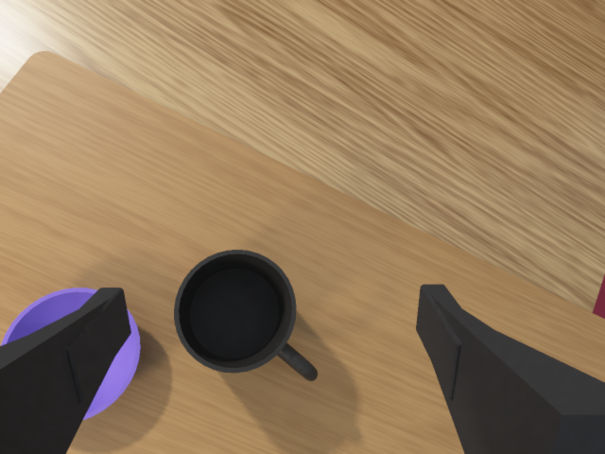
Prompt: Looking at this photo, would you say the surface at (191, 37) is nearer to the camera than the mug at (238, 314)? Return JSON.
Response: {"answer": false}

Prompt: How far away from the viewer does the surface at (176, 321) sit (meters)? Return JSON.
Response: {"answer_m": 0.243}

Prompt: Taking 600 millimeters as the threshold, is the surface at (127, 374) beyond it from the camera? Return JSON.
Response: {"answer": false}

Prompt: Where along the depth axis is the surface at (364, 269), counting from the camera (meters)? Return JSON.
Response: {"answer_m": 0.353}

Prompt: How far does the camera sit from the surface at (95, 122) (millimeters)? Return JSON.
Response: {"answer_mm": 340}

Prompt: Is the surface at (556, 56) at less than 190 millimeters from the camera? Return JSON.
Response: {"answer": false}

